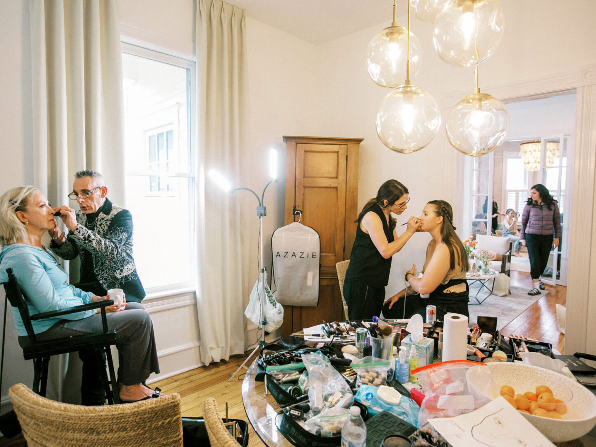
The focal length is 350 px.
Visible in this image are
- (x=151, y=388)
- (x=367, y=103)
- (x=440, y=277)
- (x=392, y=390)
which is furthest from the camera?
(x=367, y=103)

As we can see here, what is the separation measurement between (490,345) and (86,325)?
6.69ft

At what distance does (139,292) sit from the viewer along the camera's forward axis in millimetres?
2276

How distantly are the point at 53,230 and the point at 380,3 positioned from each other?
2.92m

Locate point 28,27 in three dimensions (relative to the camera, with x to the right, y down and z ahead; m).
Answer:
(-1.62, -1.18, 2.14)

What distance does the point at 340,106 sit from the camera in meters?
3.67

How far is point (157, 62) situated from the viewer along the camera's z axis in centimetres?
283

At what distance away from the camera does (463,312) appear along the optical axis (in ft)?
7.22

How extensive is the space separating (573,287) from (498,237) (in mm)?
2903

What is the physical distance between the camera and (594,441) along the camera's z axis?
997 mm

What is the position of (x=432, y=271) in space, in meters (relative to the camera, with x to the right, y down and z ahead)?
(0.85, 0.30, 2.20)

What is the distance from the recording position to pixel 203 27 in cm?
284

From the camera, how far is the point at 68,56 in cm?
227

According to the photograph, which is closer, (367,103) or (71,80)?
(71,80)

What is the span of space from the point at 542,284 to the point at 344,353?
4752mm

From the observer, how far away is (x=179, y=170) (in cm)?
297

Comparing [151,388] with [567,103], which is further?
[567,103]

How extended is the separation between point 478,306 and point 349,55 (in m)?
3.08

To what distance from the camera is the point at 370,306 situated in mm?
2601

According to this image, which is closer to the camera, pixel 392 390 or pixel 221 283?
pixel 392 390

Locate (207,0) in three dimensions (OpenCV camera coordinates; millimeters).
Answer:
(-734, -1813, 2875)

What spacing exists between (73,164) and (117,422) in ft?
6.30

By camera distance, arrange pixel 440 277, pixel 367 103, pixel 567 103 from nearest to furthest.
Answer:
pixel 440 277
pixel 367 103
pixel 567 103
